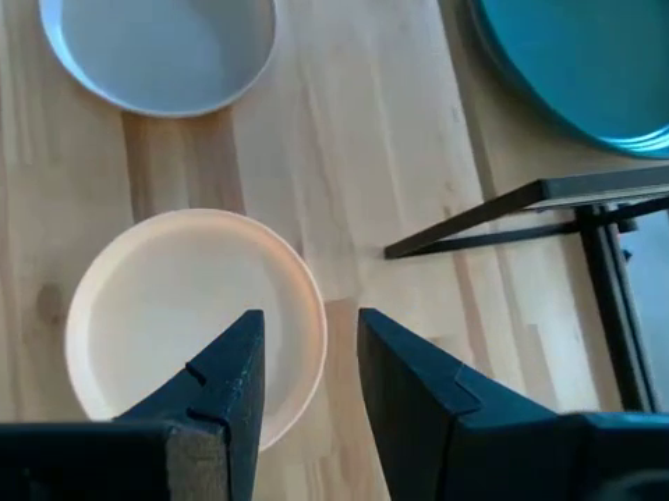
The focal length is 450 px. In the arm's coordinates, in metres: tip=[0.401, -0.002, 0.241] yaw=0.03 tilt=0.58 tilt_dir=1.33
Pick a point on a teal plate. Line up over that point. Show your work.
Teal plate: at (605, 57)
Spot straight below the gripper: (231, 339)
Gap right in the image ~ 0.212 m
Gap up in the image ~ 0.167 m
Image right, in the arm's axes = (cos(yaw), sin(yaw)) = (cos(0.03), sin(0.03)) = (1.000, 0.030)
Image up, in the arm's axes = (-sin(yaw), cos(yaw)) = (-0.030, 1.000)
Move = gap right * image right + gap up * image up = 0.212 * (1.000, 0.030) + 0.167 * (-0.030, 1.000) = (0.207, 0.173) m
New position = tip + move = (0.401, -0.002) + (0.207, 0.173) = (0.608, 0.171) m
Length of the move = sqrt(0.207**2 + 0.173**2) = 0.270 m
Lined up before moving (within 0.02 m)? 0.270 >= 0.02, so no
